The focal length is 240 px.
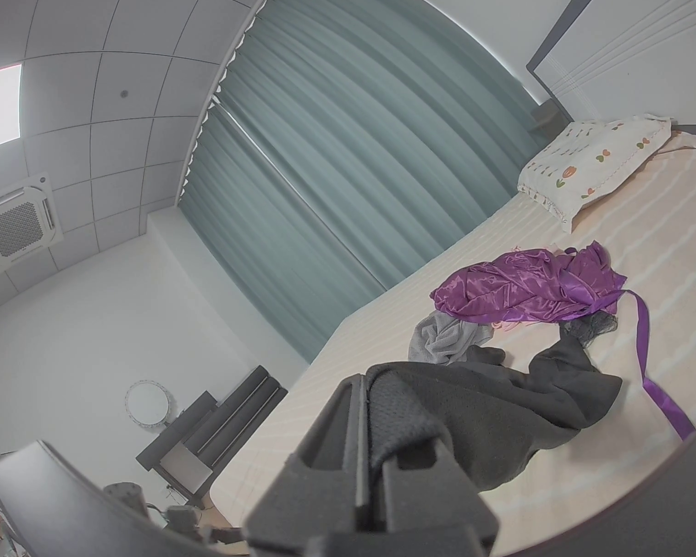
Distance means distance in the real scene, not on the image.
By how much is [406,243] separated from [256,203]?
1479mm

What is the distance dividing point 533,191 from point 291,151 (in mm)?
1728

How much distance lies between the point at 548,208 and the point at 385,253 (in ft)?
4.21

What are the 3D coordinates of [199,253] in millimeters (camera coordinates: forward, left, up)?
(2760, 1906, 280)

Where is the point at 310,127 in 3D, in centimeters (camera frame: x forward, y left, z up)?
(159.6, 30.1, 114.4)

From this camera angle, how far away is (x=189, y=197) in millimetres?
2634

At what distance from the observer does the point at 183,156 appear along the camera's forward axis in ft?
7.33

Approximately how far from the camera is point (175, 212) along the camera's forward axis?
276.3 cm

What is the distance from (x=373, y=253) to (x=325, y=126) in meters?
1.04

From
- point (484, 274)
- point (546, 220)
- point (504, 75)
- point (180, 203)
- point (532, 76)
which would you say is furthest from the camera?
point (180, 203)

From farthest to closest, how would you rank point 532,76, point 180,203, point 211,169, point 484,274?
point 180,203 → point 211,169 → point 532,76 → point 484,274

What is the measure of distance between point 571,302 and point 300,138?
76.42 inches

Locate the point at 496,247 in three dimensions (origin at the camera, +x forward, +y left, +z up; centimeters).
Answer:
(77.4, -54.7, 10.4)

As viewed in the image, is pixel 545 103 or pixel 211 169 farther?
pixel 211 169

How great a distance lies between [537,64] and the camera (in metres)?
0.58

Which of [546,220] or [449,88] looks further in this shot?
[449,88]

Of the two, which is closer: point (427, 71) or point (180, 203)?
point (427, 71)

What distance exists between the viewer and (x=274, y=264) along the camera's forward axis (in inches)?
95.74

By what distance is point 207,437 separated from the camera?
1905 millimetres

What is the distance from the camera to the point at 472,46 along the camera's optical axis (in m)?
0.91

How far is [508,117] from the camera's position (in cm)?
104.4

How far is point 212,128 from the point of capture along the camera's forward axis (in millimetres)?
1993

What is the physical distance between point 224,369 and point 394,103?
123.38 inches
